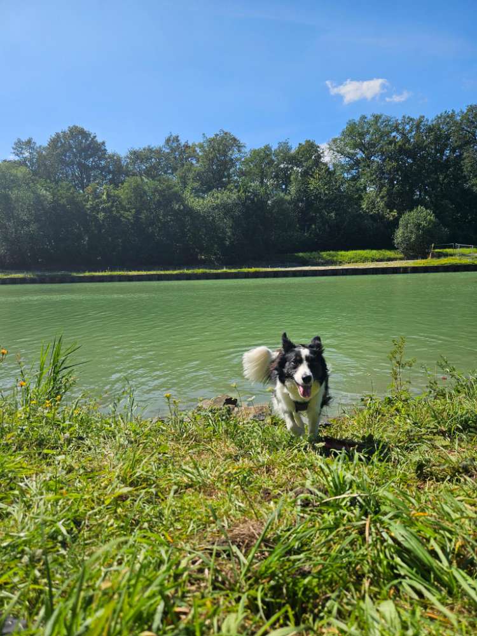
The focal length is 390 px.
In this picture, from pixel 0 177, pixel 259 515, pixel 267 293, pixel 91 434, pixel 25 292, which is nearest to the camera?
pixel 259 515

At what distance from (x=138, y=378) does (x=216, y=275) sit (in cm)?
2966

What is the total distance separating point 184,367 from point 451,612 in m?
5.96

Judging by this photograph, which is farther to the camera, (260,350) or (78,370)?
(78,370)

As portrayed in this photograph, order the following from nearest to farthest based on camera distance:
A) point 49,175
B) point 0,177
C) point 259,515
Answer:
point 259,515, point 0,177, point 49,175

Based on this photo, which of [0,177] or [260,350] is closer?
[260,350]

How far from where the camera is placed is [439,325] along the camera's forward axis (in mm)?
10234

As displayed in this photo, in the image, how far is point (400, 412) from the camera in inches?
162

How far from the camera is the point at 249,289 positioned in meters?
24.4

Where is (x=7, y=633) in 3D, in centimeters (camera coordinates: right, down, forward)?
(-76, 104, 129)

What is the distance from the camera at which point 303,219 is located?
54344 mm

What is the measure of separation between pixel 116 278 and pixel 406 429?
113 ft

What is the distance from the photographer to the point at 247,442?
346 centimetres

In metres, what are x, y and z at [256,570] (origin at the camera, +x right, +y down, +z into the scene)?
(0.07, 1.04, 1.61)

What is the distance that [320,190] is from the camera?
5372cm

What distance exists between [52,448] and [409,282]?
84.4 feet

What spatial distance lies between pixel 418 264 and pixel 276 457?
36640 mm

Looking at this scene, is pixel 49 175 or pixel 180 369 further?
pixel 49 175

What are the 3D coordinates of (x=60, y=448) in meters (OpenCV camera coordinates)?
(-1.48, 1.08, 3.24)

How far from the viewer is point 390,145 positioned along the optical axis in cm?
5675

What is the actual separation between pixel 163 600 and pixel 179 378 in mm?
5226

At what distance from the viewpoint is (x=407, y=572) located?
61.9 inches

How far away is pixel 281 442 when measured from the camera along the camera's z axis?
343 centimetres
